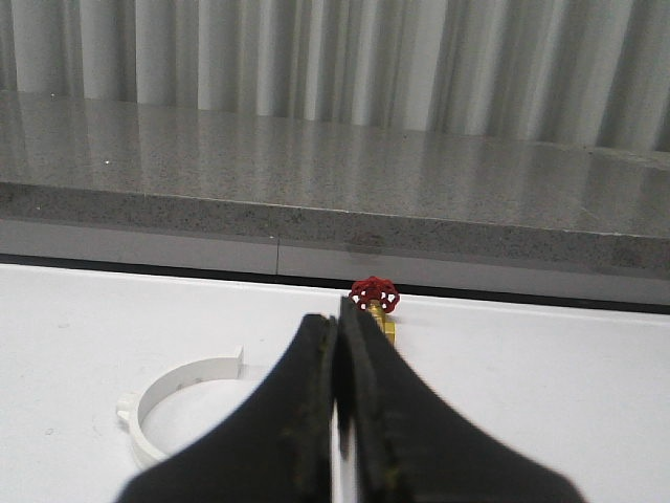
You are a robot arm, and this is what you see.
Input: Next: pixel (186, 460) or pixel (402, 212), which is closer to the camera?
Output: Pixel (186, 460)
Input: How far from the camera would you say pixel (12, 439) is?
Output: About 14 inches
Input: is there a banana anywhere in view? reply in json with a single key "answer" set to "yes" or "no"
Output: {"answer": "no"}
Input: Quick one: pixel (515, 390) nearer the lens than the red handwheel seen at (373, 294)?
Output: Yes
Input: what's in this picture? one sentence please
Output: a dark, blurry gripper reaches over a white surface with a curved white piece and a small brass-coloured valve with a red handle on it, with a grey speckled ledge and vertical pleats or panels behind.
Input: How far does the camera sit from pixel (95, 356)?
Output: About 17 inches
